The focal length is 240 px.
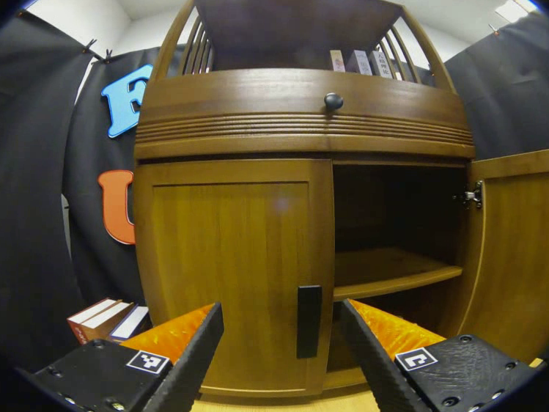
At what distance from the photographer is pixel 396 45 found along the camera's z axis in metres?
0.509

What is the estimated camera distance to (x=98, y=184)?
2.424ft

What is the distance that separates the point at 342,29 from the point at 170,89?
624 millimetres

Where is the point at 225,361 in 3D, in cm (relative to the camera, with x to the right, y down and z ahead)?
(-8.9, 30.7, 31.6)

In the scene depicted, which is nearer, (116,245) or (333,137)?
(333,137)

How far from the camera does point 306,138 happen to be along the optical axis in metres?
0.299

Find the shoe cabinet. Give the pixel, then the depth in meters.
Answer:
(303, 119), 0.300 meters

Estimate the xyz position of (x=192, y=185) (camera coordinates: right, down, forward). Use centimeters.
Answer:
(-11.2, -3.1, 30.4)

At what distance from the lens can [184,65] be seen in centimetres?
41.5

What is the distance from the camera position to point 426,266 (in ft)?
1.259

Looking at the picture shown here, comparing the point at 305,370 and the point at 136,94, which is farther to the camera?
the point at 136,94

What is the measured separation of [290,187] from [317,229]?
7.4 centimetres

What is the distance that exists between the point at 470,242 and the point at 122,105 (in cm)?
123.4

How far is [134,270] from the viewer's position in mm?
760

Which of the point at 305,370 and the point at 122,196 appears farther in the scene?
the point at 122,196

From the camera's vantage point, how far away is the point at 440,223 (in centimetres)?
42.0

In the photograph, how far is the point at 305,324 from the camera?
289mm

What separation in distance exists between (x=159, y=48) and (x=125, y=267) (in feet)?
3.678
